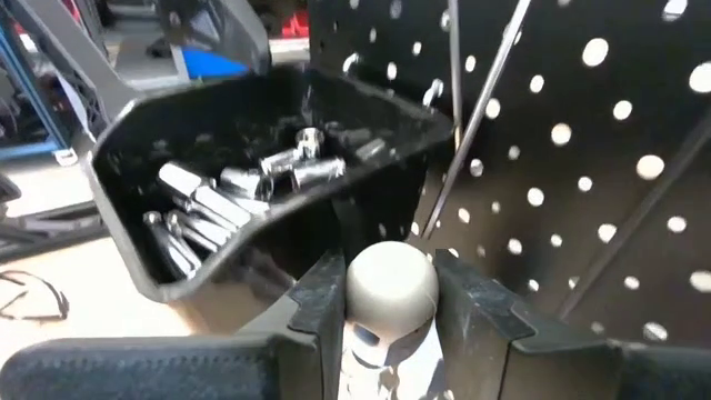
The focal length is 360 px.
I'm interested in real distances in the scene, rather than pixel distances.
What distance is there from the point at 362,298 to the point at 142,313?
1.287 ft

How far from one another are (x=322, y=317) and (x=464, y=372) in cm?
3.6

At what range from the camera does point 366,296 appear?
0.089m

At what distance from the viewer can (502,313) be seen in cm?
6.7

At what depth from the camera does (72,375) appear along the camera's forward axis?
3.5cm

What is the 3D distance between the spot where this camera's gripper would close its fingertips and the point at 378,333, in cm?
2.4

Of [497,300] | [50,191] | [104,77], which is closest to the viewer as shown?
[497,300]

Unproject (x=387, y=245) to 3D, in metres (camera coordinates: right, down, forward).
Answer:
(0.008, 0.012, 0.099)

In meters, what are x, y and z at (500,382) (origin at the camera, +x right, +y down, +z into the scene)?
(0.025, 0.032, 0.062)

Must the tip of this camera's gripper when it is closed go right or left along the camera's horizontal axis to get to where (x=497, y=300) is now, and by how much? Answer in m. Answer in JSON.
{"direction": "right", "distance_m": 0.018}

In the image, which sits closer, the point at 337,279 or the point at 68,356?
the point at 68,356

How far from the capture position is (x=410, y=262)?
9.2 centimetres

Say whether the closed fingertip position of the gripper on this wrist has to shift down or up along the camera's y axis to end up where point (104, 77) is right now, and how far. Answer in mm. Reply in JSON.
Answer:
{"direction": "up", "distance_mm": 162}

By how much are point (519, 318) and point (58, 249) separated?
570 mm

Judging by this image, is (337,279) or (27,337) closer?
(337,279)

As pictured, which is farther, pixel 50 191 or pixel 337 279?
pixel 50 191

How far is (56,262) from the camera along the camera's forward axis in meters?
0.440

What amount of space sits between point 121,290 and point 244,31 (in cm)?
38.1

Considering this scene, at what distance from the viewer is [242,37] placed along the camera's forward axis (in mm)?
159

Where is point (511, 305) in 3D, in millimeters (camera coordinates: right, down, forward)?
(31, 20, 70)

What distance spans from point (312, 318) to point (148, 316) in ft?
1.318

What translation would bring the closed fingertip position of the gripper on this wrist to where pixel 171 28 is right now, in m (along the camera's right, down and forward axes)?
(-0.107, -0.109, 0.075)

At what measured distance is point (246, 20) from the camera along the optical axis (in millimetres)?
158

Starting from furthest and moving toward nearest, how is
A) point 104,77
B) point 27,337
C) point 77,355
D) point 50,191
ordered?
point 50,191 → point 104,77 → point 27,337 → point 77,355

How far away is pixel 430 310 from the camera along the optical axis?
0.298ft

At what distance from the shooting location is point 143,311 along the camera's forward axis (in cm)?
39.0

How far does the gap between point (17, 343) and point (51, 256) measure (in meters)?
0.124
